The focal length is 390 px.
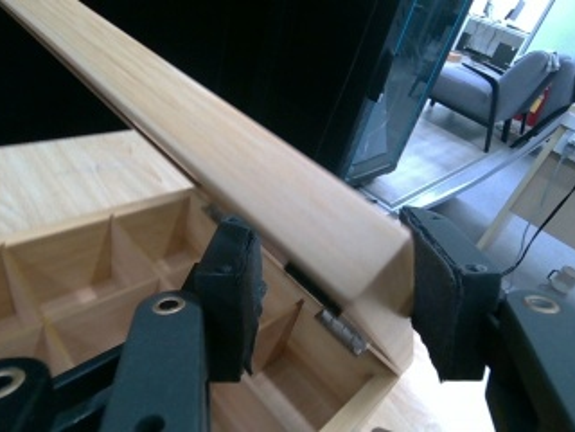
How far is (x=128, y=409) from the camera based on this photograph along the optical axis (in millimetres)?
48

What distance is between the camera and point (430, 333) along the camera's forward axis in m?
0.081

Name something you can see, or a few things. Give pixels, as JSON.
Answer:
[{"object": "hinged lid", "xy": [216, 150]}]

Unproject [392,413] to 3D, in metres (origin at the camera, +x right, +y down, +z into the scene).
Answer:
(0.083, 0.155, 0.304)

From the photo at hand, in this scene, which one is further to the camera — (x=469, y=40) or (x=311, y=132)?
(x=469, y=40)

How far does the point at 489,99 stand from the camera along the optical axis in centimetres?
304.0

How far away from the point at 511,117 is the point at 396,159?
5.893 feet

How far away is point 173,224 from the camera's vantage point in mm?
342

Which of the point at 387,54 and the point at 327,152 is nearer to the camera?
the point at 387,54

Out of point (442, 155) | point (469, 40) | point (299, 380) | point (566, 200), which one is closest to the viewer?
point (299, 380)

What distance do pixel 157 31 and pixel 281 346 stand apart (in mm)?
1070

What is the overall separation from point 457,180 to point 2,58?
225.3 centimetres

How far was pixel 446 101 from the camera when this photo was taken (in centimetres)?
323.1

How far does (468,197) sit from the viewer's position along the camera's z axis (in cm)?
224.0

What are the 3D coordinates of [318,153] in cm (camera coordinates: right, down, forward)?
(13.2, -25.6, 161.0)

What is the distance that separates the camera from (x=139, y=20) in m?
1.045

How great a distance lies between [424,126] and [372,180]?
1.303 metres

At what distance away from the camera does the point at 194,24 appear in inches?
46.49
